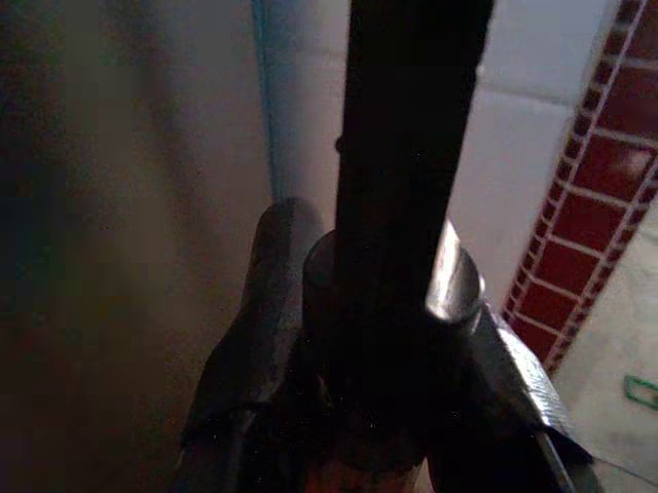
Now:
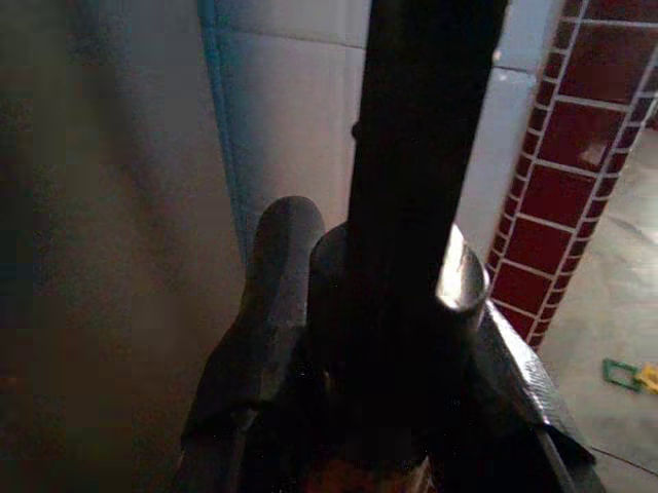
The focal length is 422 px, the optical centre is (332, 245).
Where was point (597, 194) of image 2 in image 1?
[629, 222]
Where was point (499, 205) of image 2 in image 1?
[530, 228]
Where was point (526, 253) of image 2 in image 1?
[555, 273]
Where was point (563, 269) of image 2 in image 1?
[590, 291]
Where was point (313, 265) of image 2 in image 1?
on the gripper
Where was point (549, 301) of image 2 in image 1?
[574, 319]
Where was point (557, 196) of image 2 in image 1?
[589, 222]
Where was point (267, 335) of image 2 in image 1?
on the gripper
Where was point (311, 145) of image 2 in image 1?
hidden
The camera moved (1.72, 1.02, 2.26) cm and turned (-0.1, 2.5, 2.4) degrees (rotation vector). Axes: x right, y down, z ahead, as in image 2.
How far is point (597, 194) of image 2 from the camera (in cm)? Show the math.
Same point in image 1: (629, 222)
Lens distortion: small
Without the rotation = (629, 222) rotated by (0.1, -2.5, -2.4) degrees = (601, 210)
Disparity in y = 210 - 194 = 16 px
Pixels from centre = 210 - 245 = -35 px
Depth = (focal length × move down - pixels from centre × move ahead) / disparity = (422 × 1.02 - (-35) × 2.26) / 16 = (430.44 - (-79.1)) / 16 = 509.54 / 16 = 31.8 cm
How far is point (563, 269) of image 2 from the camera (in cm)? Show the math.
Same point in image 1: (590, 291)
Lens distortion: small
Without the rotation = (590, 291) rotated by (0.1, -2.5, -2.4) degrees = (567, 279)
Disparity in y = 279 - 269 = 10 px
Pixels from centre = 279 - 245 = 34 px
Depth = (focal length × move down - pixels from centre × move ahead) / disparity = (422 × 1.02 - 34 × 2.26) / 10 = (430.44 - 76.84) / 10 = 353.6 / 10 = 35.4 cm
